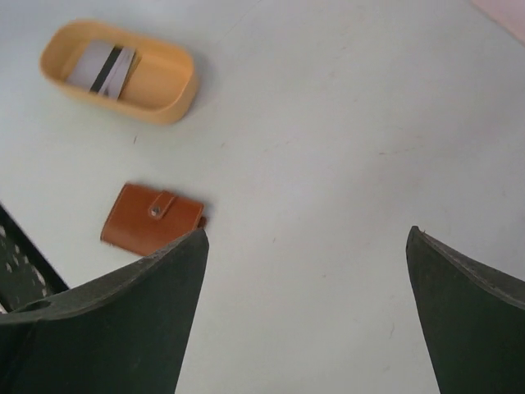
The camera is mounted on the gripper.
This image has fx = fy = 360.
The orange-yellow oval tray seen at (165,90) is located 42cm from the end effector's fingertips.
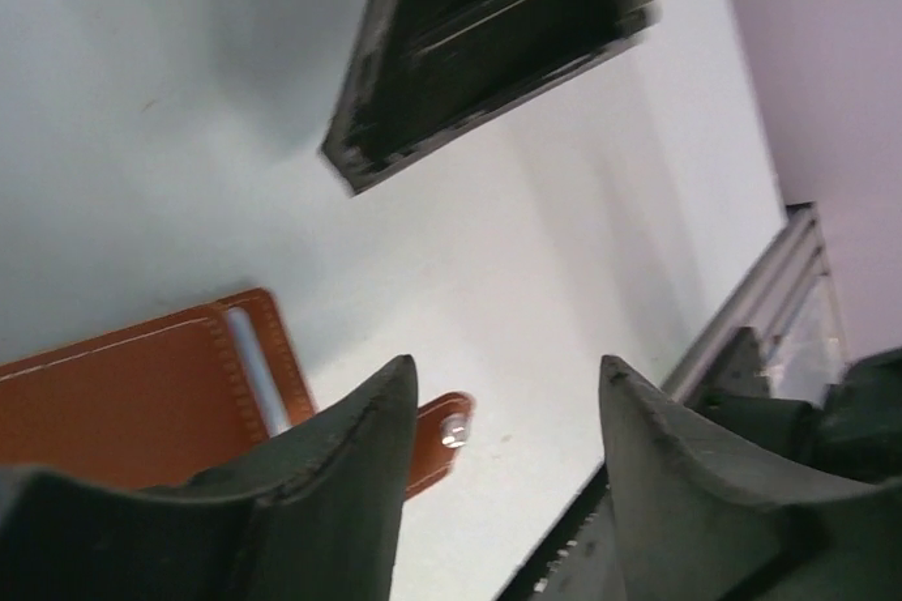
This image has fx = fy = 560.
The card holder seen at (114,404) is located 11cm from the end effector's fingertips.
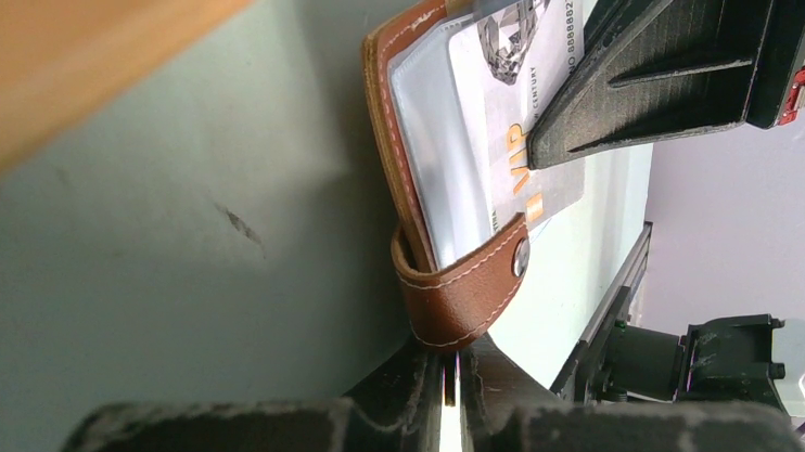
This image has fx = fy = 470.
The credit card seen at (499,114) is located 7cm from the end effector's fingertips.
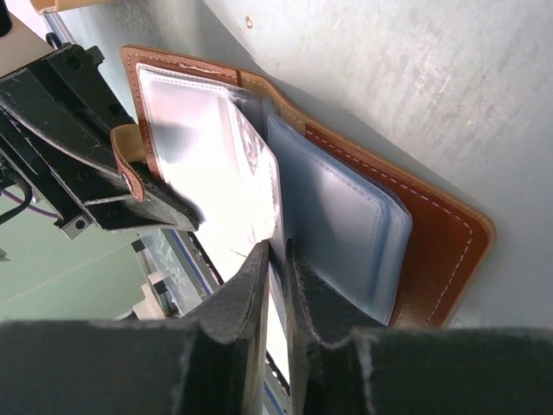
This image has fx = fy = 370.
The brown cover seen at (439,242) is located 7cm from the end effector's fingertips.
